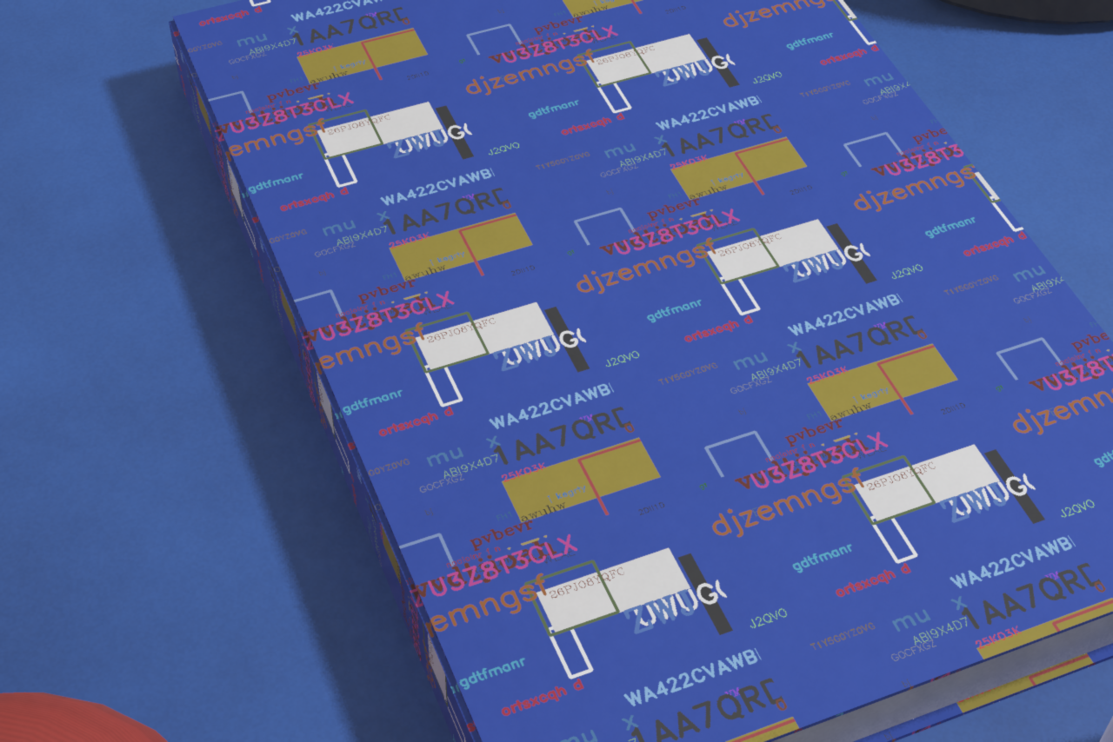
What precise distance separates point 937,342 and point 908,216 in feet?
0.100

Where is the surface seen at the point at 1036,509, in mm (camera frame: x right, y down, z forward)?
(78, 22, 294)

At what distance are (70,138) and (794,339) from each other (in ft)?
0.512

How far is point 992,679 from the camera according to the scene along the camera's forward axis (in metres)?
0.289

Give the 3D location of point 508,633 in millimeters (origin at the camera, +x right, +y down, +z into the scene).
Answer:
(-7, 40, 277)

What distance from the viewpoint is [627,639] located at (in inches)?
10.91

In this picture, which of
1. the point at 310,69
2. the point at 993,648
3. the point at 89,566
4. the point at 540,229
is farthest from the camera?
the point at 310,69

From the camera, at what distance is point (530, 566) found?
28.5cm

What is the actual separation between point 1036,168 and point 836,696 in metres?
0.144

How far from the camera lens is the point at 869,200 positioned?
33.8cm

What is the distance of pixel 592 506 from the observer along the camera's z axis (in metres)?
0.293

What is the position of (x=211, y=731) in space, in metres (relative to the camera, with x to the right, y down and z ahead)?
(-0.054, 0.057, 0.286)

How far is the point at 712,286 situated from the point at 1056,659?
0.285 ft

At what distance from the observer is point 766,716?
269mm

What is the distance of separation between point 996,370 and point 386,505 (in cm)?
10.7

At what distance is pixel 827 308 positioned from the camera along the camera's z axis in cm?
32.1

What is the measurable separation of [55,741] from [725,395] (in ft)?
0.432

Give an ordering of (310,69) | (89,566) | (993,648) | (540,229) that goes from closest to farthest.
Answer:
(993,648)
(89,566)
(540,229)
(310,69)

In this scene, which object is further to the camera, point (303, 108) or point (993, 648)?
point (303, 108)

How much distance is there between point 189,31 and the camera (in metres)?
0.365

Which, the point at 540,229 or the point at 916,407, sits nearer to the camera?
the point at 916,407

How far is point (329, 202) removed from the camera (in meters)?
0.335

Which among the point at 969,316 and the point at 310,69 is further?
the point at 310,69
